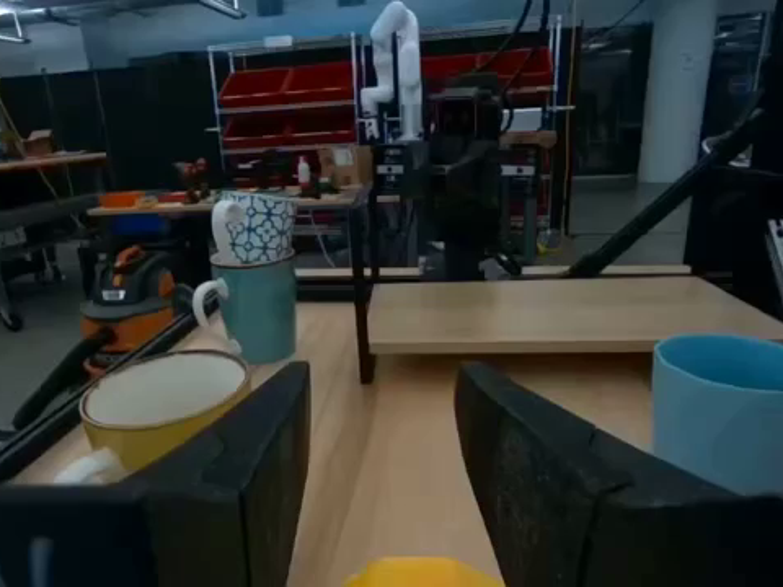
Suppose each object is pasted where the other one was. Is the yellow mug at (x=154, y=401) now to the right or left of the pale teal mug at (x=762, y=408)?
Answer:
right
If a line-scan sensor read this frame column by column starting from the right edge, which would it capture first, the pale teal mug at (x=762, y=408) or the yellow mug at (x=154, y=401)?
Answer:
the pale teal mug
